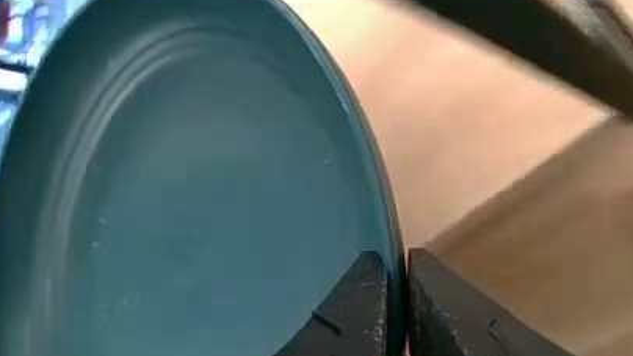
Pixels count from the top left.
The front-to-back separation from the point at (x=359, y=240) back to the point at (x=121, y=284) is 3 in.
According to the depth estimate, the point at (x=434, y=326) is 3 in from the camera.
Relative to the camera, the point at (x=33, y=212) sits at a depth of 9 in.
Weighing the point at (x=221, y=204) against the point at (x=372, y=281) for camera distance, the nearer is the point at (x=372, y=281).
